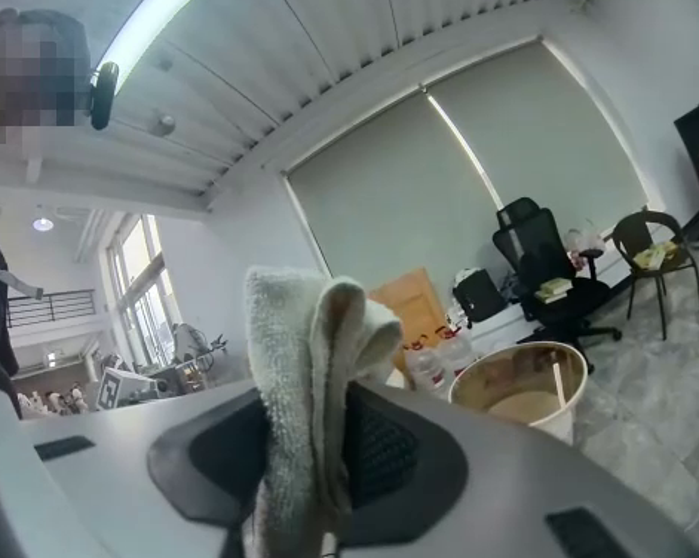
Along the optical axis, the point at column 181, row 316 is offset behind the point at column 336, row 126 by 0.78m.
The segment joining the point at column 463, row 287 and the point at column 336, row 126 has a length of 2.01m.
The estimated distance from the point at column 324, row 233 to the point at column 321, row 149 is 0.96m.
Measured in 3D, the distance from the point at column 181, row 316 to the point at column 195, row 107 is 2.92m.
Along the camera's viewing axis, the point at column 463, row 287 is 1.97m out.
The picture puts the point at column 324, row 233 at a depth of 2.36m.
